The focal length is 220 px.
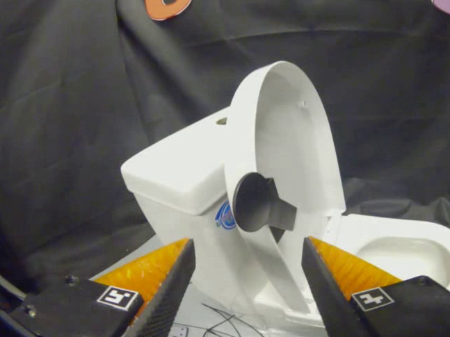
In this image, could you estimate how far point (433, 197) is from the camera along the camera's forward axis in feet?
2.594

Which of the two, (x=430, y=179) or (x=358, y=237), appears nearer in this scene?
(x=358, y=237)

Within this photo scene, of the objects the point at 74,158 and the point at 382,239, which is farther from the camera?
the point at 74,158

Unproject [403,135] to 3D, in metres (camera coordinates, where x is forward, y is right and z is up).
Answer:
(0.726, 0.763, 0.154)

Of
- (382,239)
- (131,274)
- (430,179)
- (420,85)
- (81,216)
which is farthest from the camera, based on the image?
(81,216)

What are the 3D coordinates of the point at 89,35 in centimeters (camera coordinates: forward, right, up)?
(72.6, -68.9, 69.8)

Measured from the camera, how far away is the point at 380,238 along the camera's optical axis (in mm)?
385

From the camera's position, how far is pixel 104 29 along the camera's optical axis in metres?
0.773

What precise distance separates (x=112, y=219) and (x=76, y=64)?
0.955 metres

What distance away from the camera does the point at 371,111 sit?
2.443ft

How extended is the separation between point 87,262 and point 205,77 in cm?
134.3

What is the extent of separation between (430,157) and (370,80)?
20.31 inches

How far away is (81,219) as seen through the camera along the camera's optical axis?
99.2 cm

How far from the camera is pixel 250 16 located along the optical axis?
27.36 inches

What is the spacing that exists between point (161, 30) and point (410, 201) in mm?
1642

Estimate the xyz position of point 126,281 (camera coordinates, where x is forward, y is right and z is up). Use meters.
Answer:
(0.095, -0.054, -0.069)

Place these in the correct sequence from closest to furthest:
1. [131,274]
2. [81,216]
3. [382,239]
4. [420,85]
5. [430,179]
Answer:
[131,274], [382,239], [420,85], [430,179], [81,216]

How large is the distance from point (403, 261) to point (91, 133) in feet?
4.298

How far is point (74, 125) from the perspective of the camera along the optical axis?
0.864m

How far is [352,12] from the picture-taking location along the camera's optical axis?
1.655 feet

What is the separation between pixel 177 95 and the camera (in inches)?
42.09

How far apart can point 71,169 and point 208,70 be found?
33.79 inches

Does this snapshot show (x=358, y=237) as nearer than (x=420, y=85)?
Yes
